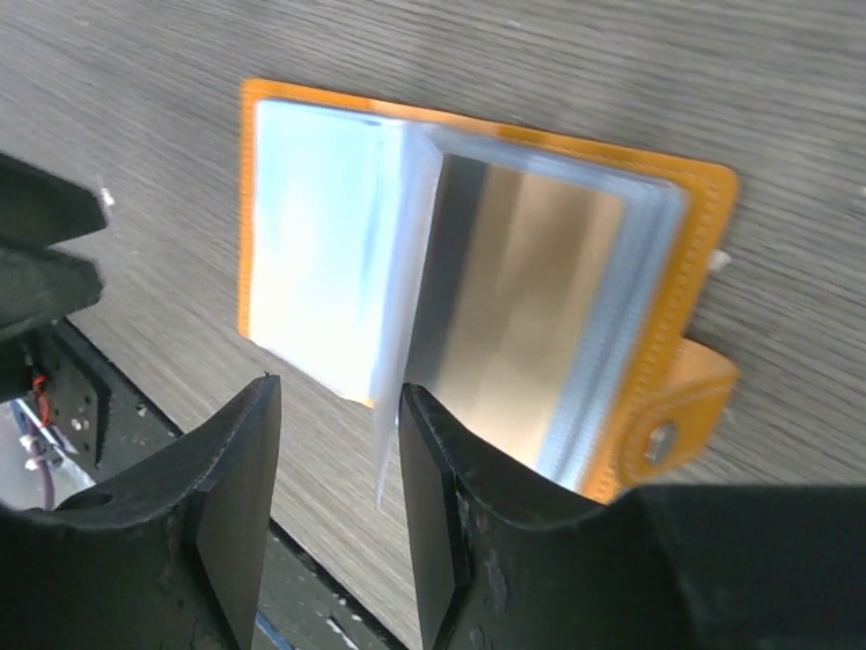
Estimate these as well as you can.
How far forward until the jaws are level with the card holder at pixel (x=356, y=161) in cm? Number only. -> 7.6
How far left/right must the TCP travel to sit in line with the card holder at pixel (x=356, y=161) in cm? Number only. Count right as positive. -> 0.6
